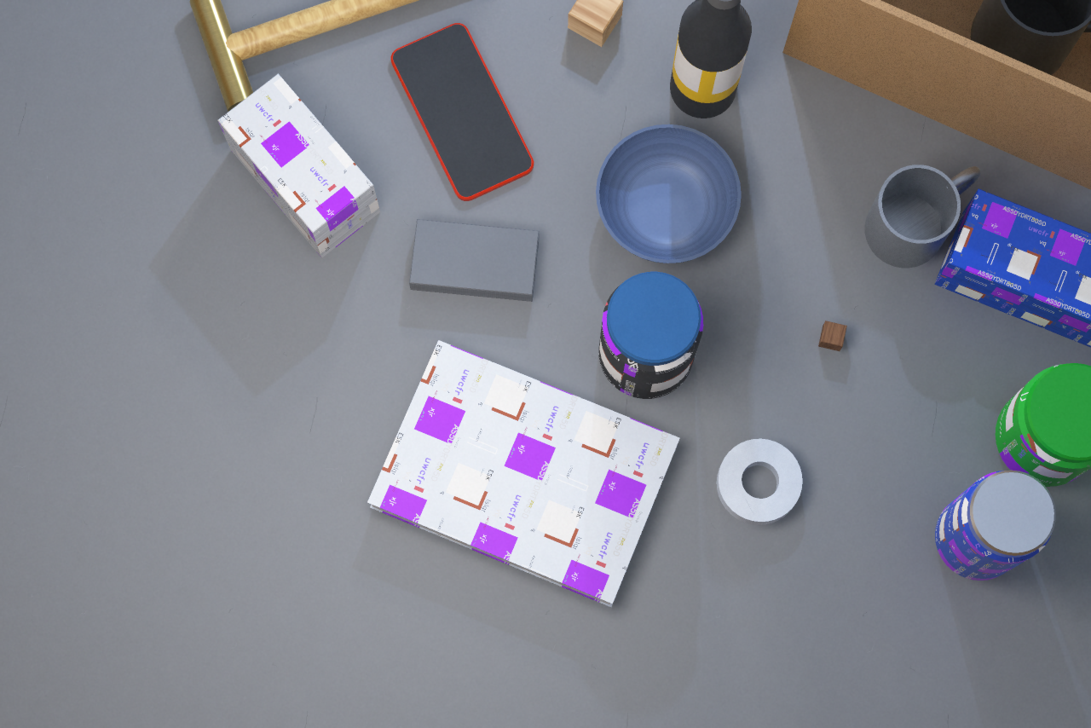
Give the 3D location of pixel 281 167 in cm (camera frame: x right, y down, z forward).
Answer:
(-22.4, -16.7, 178.1)

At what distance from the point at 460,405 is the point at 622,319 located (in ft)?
0.582

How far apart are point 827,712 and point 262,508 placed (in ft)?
1.669

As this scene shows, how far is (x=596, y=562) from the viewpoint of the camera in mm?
1759

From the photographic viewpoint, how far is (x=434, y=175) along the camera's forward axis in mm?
1864

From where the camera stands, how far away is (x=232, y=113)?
1792 millimetres

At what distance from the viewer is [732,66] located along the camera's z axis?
1.762 m

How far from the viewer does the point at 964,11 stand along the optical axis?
6.225 ft

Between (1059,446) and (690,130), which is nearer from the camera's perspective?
(1059,446)

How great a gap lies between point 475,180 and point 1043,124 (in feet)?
1.615

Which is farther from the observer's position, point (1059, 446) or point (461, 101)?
point (461, 101)

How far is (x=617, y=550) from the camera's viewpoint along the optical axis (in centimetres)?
176.1

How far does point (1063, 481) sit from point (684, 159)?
43.0 centimetres

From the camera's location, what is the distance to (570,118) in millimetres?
1876

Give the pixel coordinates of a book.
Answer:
(523, 473)

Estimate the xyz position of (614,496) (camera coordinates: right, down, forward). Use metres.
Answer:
(0.058, 0.112, 1.771)

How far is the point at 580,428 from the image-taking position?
1784 mm

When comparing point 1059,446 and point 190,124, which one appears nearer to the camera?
point 1059,446
